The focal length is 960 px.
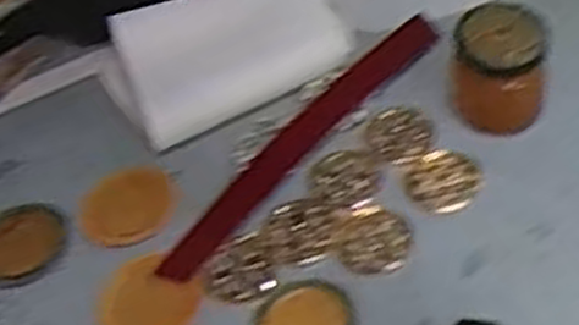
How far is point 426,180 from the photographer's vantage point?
0.603 m

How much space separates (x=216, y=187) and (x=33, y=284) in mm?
124

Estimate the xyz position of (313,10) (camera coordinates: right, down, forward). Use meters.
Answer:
(0.017, -0.108, 0.683)

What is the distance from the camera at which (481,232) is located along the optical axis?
571 mm

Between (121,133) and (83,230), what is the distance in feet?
0.237

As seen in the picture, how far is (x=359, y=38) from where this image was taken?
0.695 meters

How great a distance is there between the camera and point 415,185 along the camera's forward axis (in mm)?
602

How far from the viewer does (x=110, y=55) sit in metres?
0.720

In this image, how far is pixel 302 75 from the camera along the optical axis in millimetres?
667

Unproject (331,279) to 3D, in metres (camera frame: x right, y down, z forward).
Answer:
(0.025, 0.068, 0.572)

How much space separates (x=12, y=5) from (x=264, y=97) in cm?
24.9

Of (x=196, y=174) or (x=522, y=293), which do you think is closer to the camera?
(x=522, y=293)

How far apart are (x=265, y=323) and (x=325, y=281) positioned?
0.042 m

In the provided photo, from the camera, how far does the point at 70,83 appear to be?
0.725 metres

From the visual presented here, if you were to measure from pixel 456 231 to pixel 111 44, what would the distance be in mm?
299

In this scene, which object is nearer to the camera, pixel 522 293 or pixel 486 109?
pixel 522 293

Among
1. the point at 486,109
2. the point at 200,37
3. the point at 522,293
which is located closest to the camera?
the point at 522,293

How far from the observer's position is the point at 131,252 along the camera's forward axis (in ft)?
2.020

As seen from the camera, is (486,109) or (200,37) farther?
(200,37)

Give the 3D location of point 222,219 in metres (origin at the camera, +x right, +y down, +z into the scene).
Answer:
(-0.041, 0.035, 0.614)

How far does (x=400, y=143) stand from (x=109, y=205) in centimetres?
19.1

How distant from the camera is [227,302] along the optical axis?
576 mm

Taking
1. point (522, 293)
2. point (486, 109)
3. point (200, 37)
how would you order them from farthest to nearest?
1. point (200, 37)
2. point (486, 109)
3. point (522, 293)
